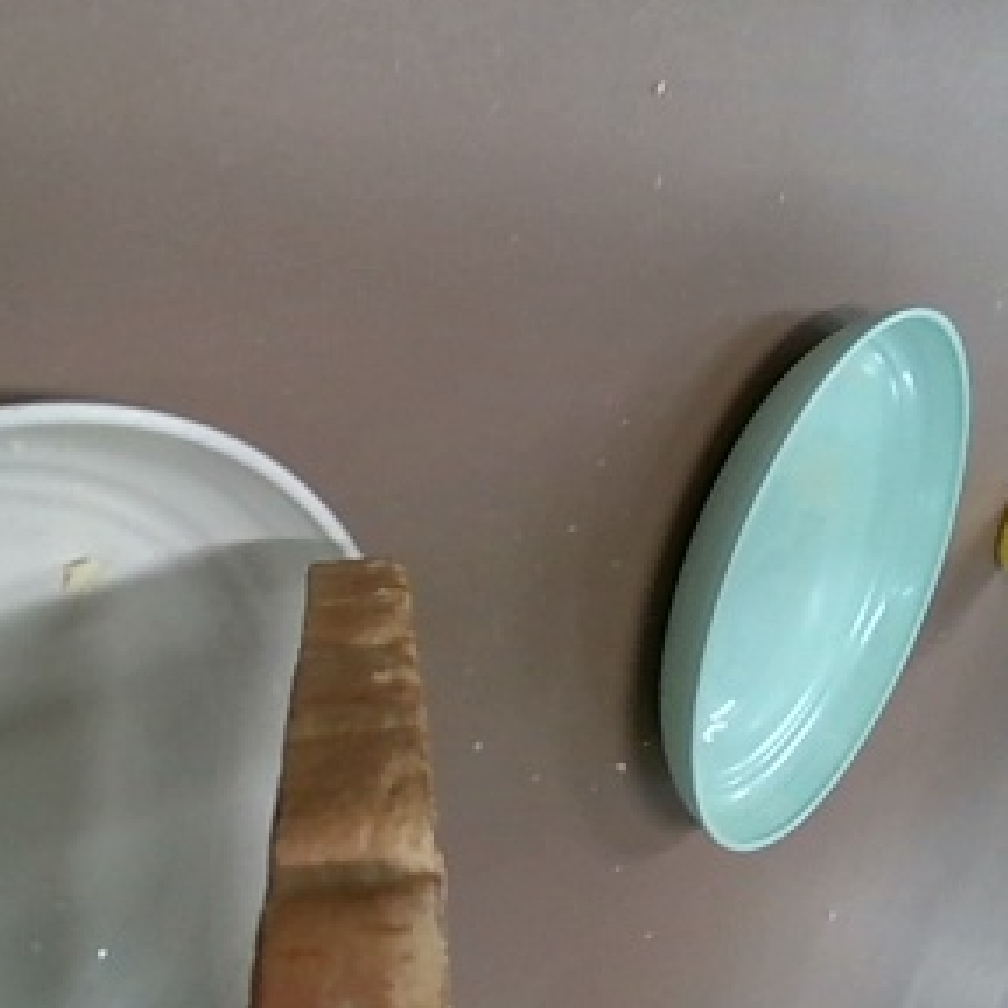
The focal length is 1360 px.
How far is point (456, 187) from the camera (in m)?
0.297
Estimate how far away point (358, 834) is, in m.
0.134
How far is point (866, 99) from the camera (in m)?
0.435
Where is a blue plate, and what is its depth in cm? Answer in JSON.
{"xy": [820, 547], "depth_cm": 51.8}
